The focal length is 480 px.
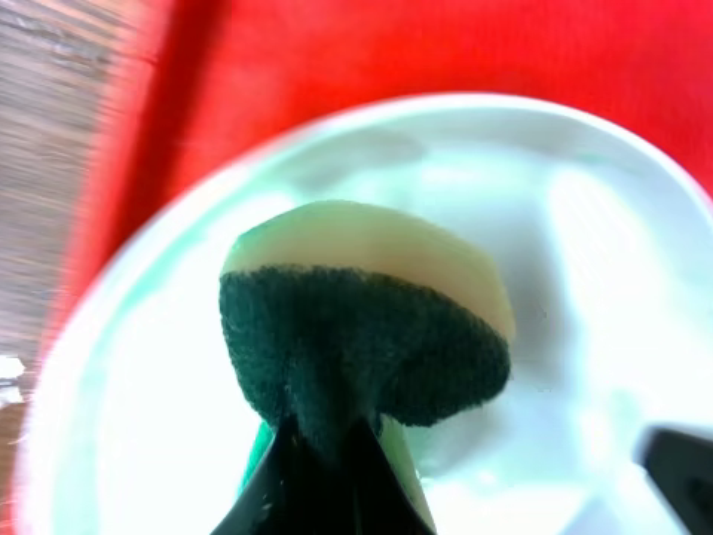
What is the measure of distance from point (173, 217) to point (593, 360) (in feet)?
0.422

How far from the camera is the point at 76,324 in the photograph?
0.108m

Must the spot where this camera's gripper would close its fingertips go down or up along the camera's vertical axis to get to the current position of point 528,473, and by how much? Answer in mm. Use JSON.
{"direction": "down", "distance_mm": 32}

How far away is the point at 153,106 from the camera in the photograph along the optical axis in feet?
0.328

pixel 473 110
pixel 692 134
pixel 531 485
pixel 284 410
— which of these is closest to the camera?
pixel 284 410

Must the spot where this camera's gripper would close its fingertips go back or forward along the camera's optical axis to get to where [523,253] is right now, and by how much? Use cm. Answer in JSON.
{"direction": "forward", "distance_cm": 4.0}

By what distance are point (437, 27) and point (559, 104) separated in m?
0.038

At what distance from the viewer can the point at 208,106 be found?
103 mm

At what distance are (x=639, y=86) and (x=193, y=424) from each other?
14.3cm

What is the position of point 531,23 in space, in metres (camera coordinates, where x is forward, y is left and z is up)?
(0.116, -0.041, 0.058)

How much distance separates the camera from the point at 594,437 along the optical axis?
0.160 meters

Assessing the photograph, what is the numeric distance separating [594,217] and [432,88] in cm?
5.8

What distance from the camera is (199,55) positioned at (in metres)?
0.100

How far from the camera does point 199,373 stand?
0.116m

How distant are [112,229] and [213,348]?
36 mm

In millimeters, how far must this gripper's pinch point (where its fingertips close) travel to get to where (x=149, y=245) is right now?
57

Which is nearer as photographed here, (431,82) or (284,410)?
(284,410)

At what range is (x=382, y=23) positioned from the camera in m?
0.107

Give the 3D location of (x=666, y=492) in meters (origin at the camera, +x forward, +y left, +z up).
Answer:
(0.153, -0.095, -0.070)

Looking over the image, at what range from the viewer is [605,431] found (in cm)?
16.0

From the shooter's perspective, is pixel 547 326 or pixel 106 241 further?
pixel 547 326

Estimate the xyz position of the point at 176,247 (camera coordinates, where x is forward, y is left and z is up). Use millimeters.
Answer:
(107, 41, 5)

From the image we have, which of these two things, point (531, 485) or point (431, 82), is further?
point (531, 485)

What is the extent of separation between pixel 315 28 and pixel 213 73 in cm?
2.4

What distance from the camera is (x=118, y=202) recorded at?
10.4 cm

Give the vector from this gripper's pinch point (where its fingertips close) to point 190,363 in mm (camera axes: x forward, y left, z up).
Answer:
(20, 34, 11)

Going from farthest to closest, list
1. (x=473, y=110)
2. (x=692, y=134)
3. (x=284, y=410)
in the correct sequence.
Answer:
(x=692, y=134) → (x=473, y=110) → (x=284, y=410)
